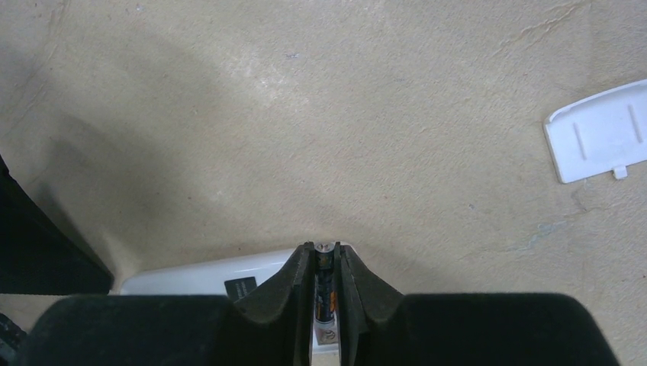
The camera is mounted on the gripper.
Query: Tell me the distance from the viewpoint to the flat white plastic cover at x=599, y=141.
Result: 15.0 centimeters
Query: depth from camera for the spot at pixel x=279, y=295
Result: 8.3 centimeters
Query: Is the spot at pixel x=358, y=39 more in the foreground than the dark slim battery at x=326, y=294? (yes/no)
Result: no
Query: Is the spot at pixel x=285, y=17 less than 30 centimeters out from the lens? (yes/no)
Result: yes
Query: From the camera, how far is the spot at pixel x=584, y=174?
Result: 15.2 centimeters
